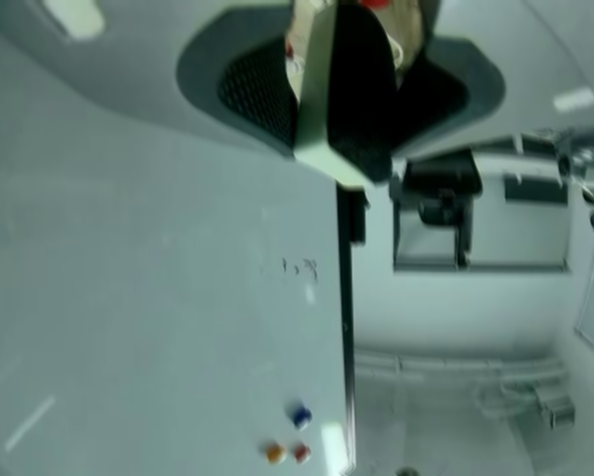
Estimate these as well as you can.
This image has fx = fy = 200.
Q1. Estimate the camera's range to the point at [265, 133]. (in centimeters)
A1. Estimated at 8.5 centimetres.

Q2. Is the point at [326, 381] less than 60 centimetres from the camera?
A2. Yes

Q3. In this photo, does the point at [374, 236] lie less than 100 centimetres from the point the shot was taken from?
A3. No

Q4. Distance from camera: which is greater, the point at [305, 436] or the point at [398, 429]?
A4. I think the point at [398, 429].

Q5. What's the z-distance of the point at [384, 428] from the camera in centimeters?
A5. It's about 161.0 centimetres away.

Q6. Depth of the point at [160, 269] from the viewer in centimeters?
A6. Around 15.3 centimetres.

